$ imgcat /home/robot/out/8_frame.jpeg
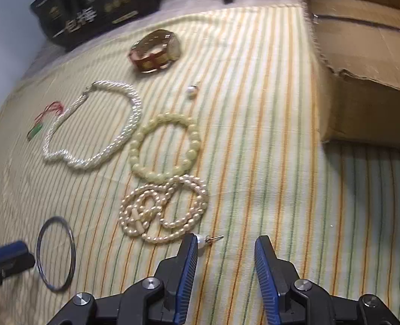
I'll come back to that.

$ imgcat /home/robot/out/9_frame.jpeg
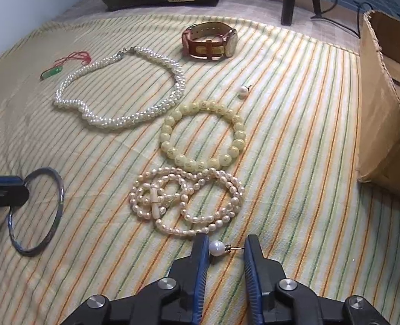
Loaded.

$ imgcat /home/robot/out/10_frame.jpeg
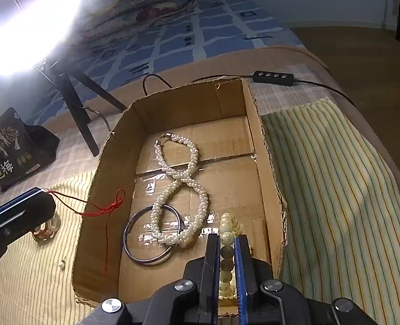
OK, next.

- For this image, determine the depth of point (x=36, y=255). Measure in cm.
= 27.2
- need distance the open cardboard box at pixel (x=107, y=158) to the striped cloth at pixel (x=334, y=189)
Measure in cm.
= 25.5
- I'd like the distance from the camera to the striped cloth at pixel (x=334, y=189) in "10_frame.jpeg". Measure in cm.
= 20.8
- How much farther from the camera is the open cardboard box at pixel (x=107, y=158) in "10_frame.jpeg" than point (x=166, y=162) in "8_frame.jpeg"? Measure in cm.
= 9.1
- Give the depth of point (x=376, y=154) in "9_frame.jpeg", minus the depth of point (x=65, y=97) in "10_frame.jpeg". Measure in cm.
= -23.3
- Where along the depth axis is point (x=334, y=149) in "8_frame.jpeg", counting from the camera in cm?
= 13.2
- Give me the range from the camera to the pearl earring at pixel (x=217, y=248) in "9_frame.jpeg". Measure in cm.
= 11.5
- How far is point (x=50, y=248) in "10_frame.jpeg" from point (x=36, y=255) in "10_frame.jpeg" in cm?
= 3.9
